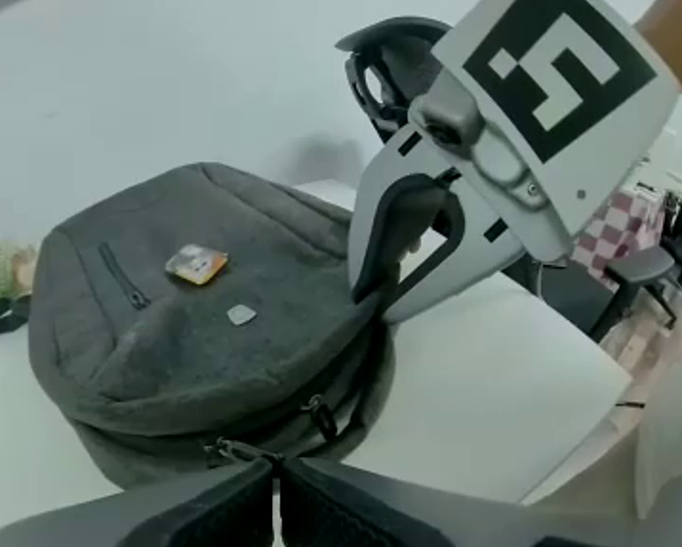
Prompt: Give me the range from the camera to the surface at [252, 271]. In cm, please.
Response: 25.0

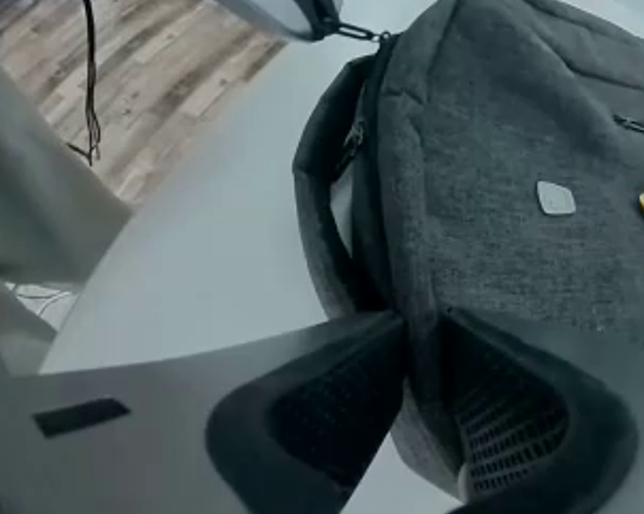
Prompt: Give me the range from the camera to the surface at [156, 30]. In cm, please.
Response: 123.5

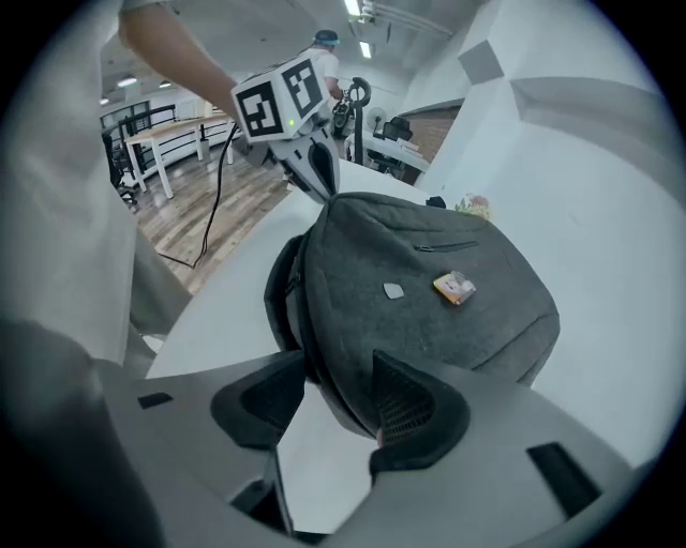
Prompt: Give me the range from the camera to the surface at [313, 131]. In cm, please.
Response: 16.8

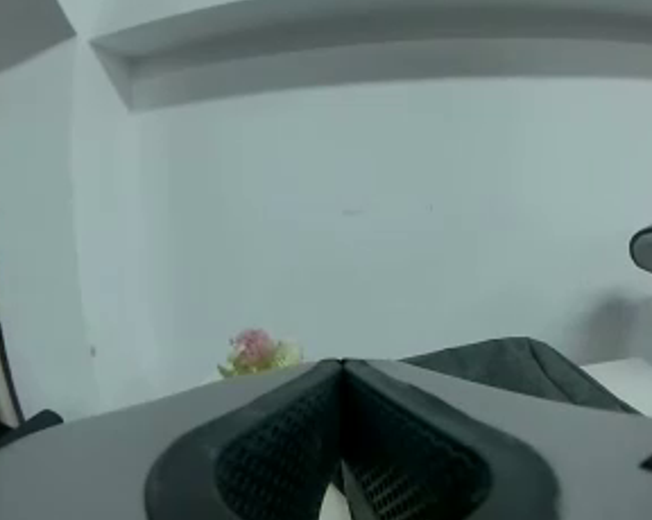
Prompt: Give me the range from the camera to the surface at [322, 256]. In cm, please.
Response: 76.1

